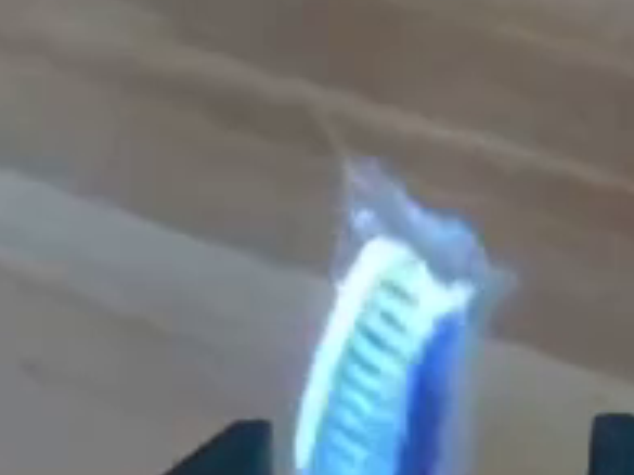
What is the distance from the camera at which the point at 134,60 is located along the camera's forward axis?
120 mm

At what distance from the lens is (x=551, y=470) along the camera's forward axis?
0.13m

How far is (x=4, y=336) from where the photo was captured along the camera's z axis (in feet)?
0.41

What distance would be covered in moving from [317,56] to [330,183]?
0.01 m

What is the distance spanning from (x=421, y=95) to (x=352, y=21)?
1.2 cm

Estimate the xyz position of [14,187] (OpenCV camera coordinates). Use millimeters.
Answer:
(-35, -6, 122)

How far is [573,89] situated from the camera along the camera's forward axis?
12.3 centimetres

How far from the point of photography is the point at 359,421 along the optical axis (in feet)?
0.41

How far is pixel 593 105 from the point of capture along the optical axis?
12.3 centimetres

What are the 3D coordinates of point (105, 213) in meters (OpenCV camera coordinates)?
(-0.024, -0.003, 0.123)

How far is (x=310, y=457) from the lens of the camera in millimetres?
127

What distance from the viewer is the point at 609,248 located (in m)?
0.13

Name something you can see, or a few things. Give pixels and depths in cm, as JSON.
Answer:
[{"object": "wrapped blue toothbrush", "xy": [378, 385], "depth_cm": 12.4}]

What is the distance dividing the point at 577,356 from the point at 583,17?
4.0 centimetres

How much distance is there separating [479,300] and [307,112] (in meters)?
0.03
